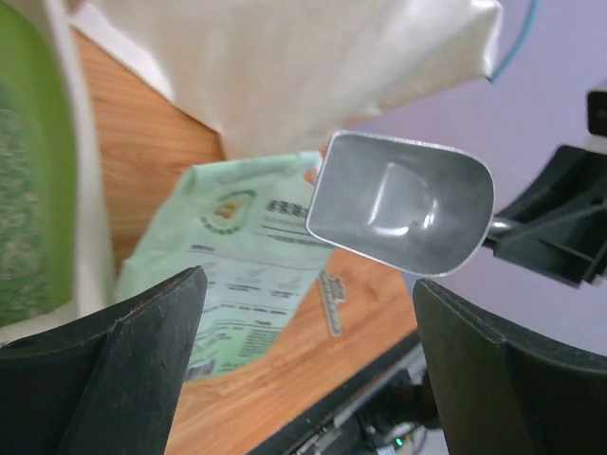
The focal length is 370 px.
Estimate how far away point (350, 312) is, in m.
0.676
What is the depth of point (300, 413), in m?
0.504
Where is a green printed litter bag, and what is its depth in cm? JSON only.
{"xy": [230, 220], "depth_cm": 29.5}
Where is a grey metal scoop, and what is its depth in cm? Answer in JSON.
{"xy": [408, 204], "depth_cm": 25.3}
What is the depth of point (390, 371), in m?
0.711
